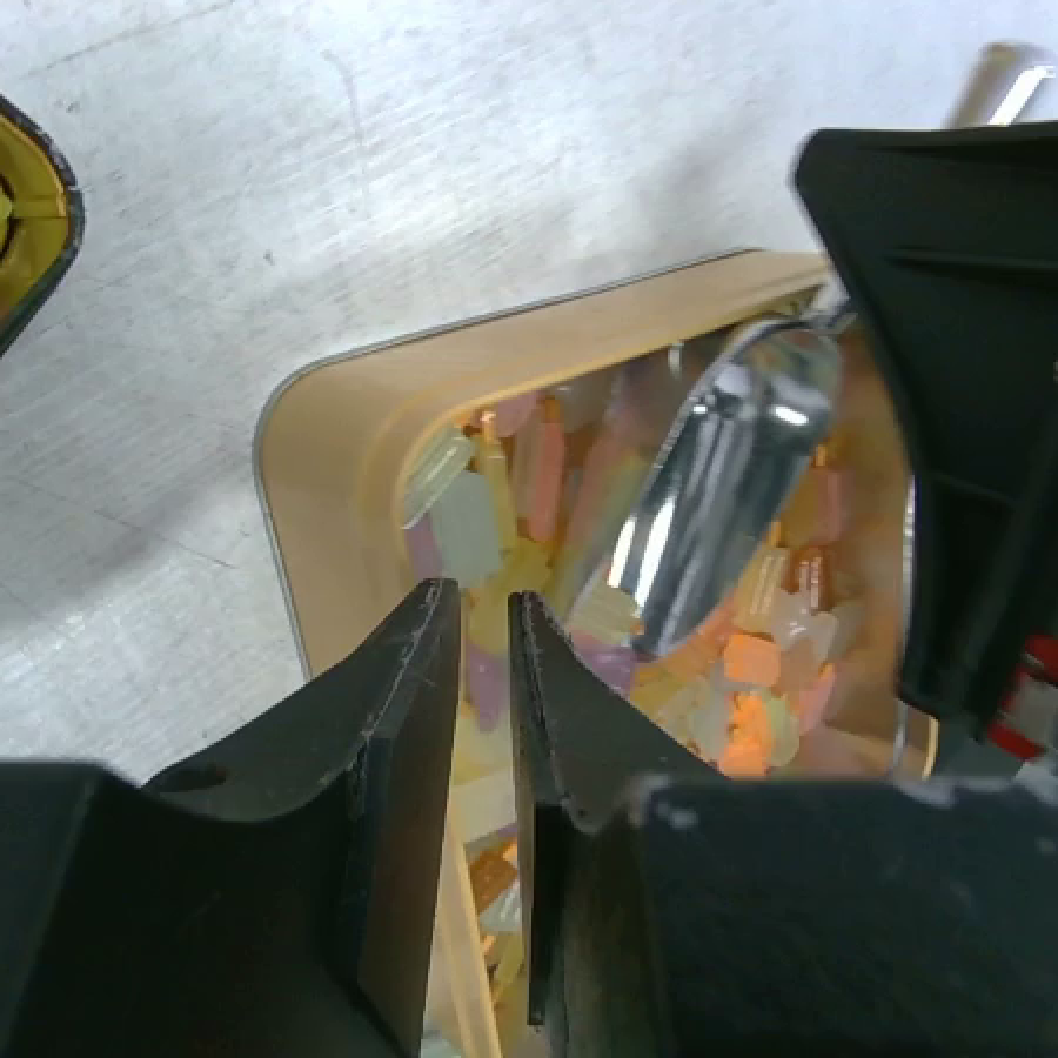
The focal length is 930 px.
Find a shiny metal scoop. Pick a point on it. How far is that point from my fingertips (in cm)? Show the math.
Where the fingertips would meet: pixel (481, 611), depth ≈ 14.9 cm
Shiny metal scoop: pixel (748, 429), depth ≈ 20.9 cm
Ahead = object depth − fingertip depth = 20.9 − 14.9 = 6.0 cm
Right of the fingertips ≈ 5.8 cm
Down from the fingertips ≈ -3.4 cm
Distance = √(ahead² + right² + down²) = √(6.0² + 5.8² + (-3.4)²) = 9.0 cm
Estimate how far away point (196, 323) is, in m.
0.185
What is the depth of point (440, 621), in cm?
12.9
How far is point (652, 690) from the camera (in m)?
0.275
